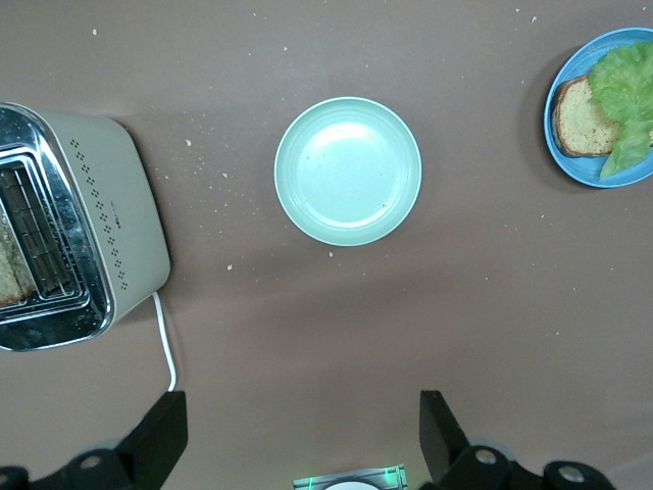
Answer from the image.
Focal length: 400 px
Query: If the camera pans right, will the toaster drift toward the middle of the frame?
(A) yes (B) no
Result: (B) no
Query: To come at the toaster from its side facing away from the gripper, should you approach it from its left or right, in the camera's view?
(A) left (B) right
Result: (A) left
